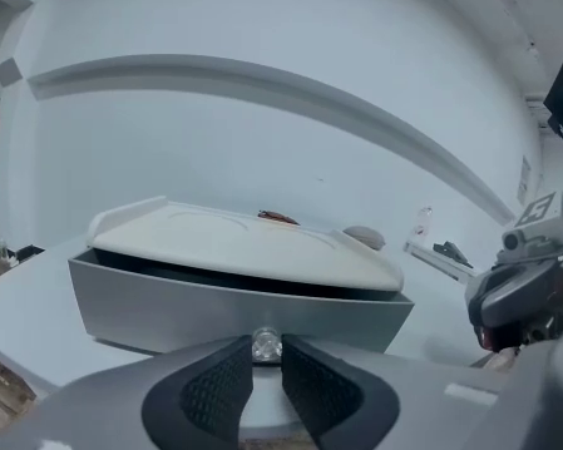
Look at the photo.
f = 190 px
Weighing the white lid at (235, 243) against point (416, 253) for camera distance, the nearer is the white lid at (235, 243).
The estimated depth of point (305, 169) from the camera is 109.9 centimeters.
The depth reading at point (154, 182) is 97.6 centimeters.
